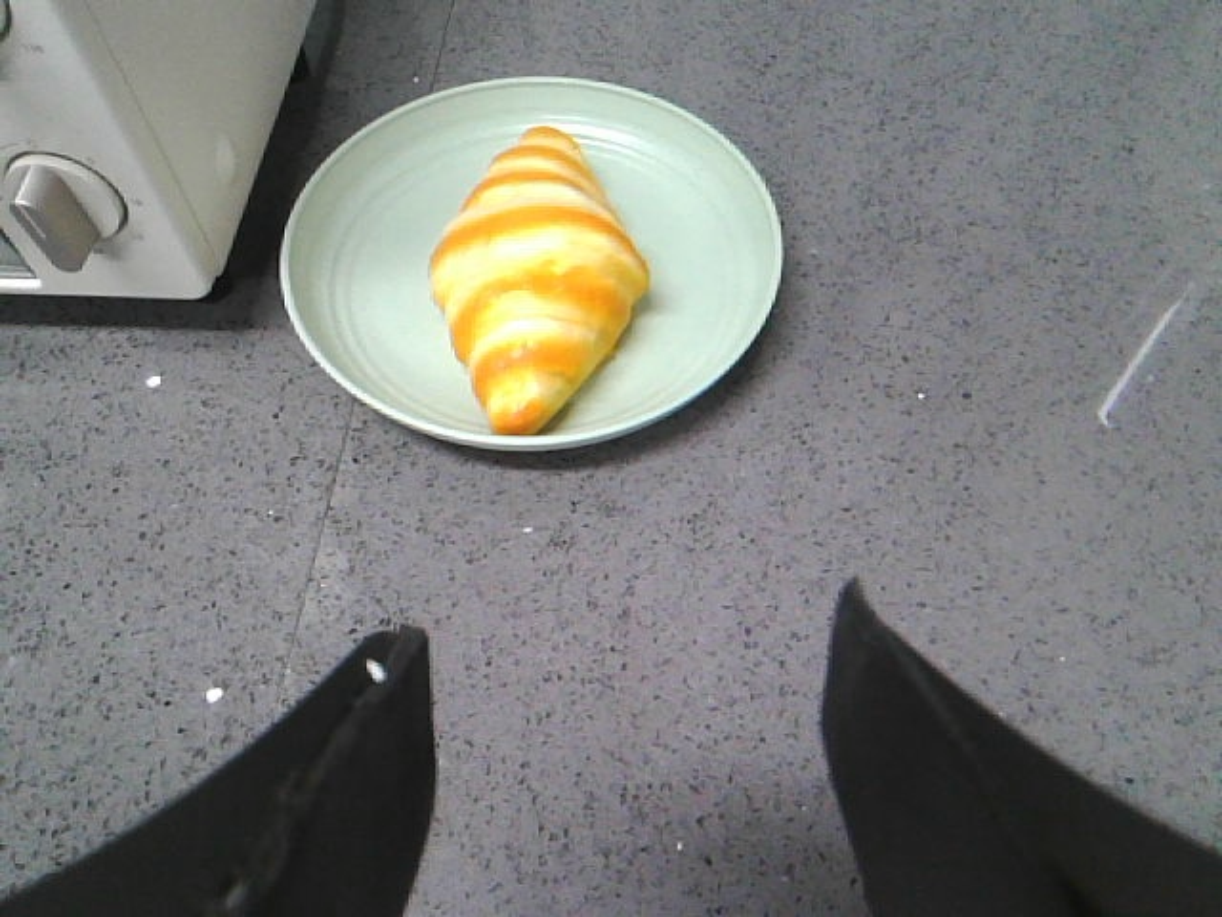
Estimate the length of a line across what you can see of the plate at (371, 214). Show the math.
Real size: about 19.2 cm
Opposite edges: (283, 286), (781, 241)
Size in pixels = sqrt((781 - 283)^2 + (286 - 241)^2) = 500 px
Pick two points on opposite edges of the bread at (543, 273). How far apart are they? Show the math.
Real size: about 7.4 cm
Opposite edges: (449, 328), (623, 228)
Size in pixels = sqrt((623 - 449)^2 + (328 - 228)^2) = 201 px
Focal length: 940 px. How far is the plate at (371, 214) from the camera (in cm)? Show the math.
Distance = focal length * real size / size in pixels = 940 * 19.2 / 500 = 36.1 cm
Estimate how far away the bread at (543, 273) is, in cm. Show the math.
Distance = focal length * real size / size in pixels = 940 * 7.4 / 201 = 34.6 cm
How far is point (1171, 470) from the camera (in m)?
0.34
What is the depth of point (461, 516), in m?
0.34
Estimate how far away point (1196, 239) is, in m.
0.41
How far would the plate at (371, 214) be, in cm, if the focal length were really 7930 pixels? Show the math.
Distance = focal length * real size / size in pixels = 7930 * 19.2 / 500 = 304.5 cm
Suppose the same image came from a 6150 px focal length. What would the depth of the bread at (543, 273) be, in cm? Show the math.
Distance = focal length * real size / size in pixels = 6150 * 7.4 / 201 = 226.4 cm
